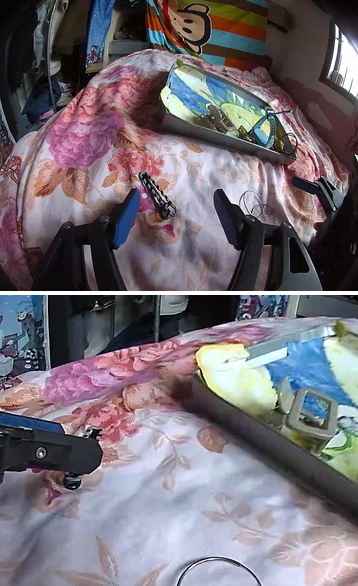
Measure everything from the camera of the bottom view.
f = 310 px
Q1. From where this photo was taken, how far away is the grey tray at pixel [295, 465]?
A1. 19.8 centimeters.

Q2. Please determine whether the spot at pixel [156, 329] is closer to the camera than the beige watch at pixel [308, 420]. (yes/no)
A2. No.

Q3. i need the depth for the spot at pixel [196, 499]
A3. 19.0 centimeters.

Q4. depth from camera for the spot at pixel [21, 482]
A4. 21.3 centimeters.

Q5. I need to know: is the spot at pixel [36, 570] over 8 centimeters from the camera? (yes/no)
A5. Yes.

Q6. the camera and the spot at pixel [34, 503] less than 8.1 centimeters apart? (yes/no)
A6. No.

